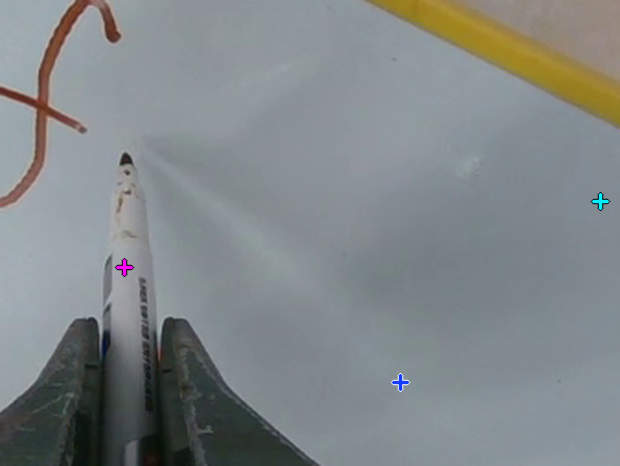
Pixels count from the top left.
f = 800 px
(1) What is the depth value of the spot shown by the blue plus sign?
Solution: 20.8 centimeters.
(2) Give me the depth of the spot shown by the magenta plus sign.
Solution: 15.3 centimeters.
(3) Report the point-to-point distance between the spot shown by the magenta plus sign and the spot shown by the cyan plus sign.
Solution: 9.4 centimeters.
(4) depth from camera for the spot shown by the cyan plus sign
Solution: 16.8 centimeters.
